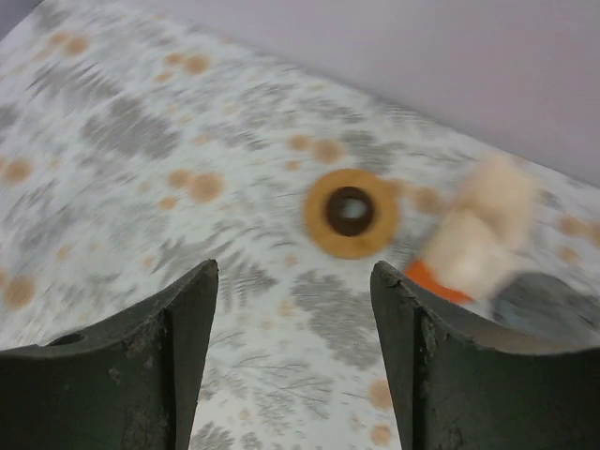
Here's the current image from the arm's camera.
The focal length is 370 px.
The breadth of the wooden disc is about 5 inches.
